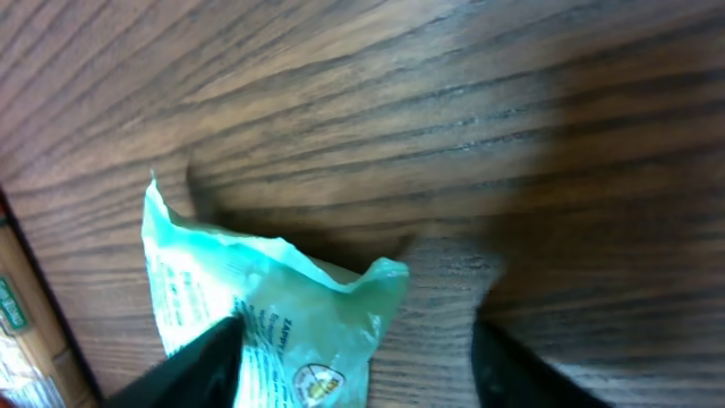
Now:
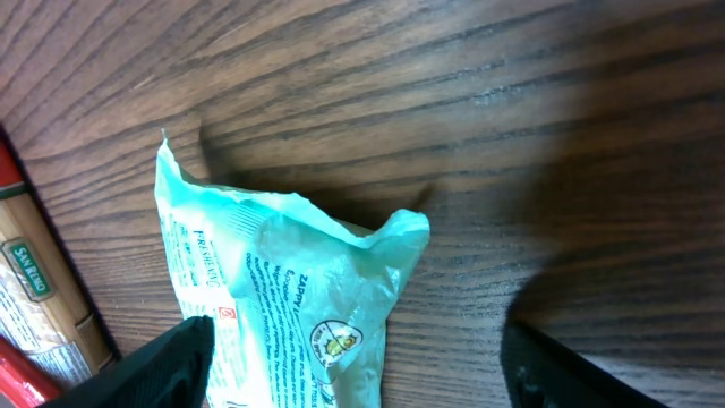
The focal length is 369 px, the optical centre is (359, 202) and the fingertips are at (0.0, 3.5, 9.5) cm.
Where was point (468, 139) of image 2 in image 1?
[443, 189]
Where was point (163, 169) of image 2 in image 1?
[151, 210]
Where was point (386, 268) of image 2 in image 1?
[368, 313]
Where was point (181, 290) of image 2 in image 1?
[165, 329]
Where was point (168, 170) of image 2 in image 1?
[156, 212]
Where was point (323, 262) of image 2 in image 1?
[307, 306]
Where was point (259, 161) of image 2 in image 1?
[244, 202]
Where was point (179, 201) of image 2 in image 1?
[166, 242]
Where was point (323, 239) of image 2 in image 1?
[307, 283]
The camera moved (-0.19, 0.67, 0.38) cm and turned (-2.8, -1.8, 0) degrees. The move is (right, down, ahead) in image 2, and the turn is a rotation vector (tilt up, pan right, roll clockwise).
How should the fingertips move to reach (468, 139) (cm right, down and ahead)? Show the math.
Match in image 1: (443, 189)
Lens distortion: small
Corrected for the turn = (443, 189) rotated by (2.8, 1.8, 0) degrees = (456, 171)
Disparity in y = 171 - 139 = 32 px
Pixels from centre = 171 - 202 = -31 px
Depth = (focal length * move down - pixels from centre * move ahead) / disparity = (369 * 0.67 - (-31) * 0.38) / 32 = (247.23 - (-11.78)) / 32 = 259.01 / 32 = 8.1 cm
Right of the camera = (x - centre x) * depth / focal length = (468 - 359) * 8.1 / 369 = 2.4 cm
Down from the camera = (y - centre y) * depth / focal length = (139 - 202) * 8.1 / 369 = -1.4 cm
From the fingertips = (right, down, depth) - fingertips = (2.4, -1.4, 8.1) - (0.0, 3.5, 9.5) = (2.4, -4.9, -1.4) cm
If I closed now, would that point be between the fingertips? no
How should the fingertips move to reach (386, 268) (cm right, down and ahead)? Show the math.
Match in image 1: (368, 313)
Lens distortion: small
Corrected for the turn = (368, 313) rotated by (2.8, 1.8, 0) degrees = (379, 294)
Disparity in y = 294 - 268 = 26 px
Pixels from centre = 294 - 202 = 92 px
Depth = (focal length * move down - pixels from centre * move ahead) / disparity = (369 * 0.67 - 92 * 0.38) / 26 = (247.23 - 34.96) / 26 = 212.27 / 26 = 8.2 cm
Right of the camera = (x - centre x) * depth / focal length = (386 - 359) * 8.2 / 369 = 0.6 cm
Down from the camera = (y - centre y) * depth / focal length = (268 - 202) * 8.2 / 369 = 1.5 cm
From the fingertips = (right, down, depth) - fingertips = (0.6, 1.5, 8.2) - (0.0, 3.5, 9.5) = (0.6, -2.0, -1.3) cm
If I closed now, would that point be between the fingertips? no
